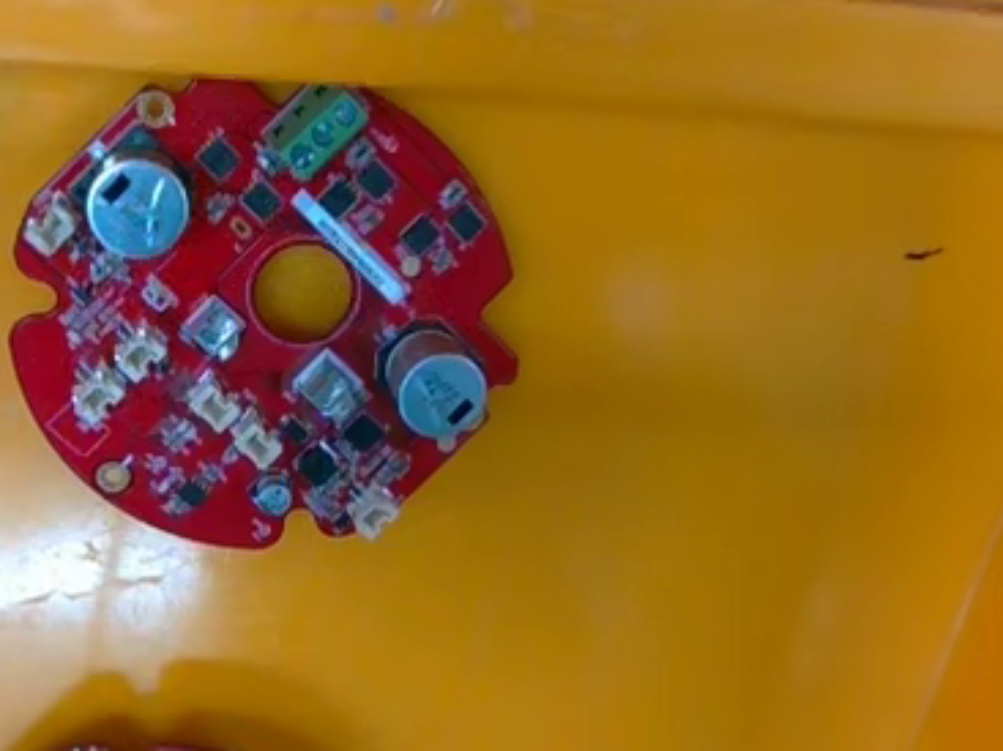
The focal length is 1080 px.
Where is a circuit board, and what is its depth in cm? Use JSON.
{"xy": [151, 359], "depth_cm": 19.1}
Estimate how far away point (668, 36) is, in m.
0.13
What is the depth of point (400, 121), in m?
0.19
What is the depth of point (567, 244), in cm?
20.9
